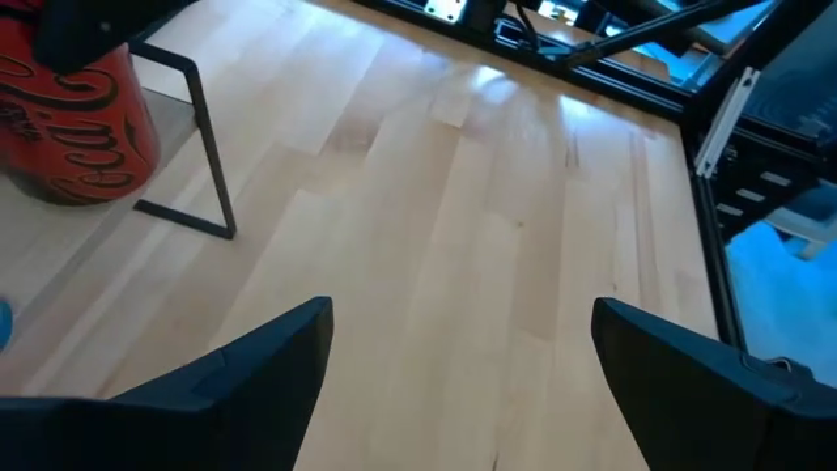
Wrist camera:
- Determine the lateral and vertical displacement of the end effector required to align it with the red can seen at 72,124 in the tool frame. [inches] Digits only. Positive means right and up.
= [-6.0, 1.6]
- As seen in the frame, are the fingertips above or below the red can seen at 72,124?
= below
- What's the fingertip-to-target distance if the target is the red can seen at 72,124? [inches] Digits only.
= 6.9
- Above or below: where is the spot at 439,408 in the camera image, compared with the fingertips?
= below
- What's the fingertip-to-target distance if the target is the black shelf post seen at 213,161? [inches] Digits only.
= 10.0
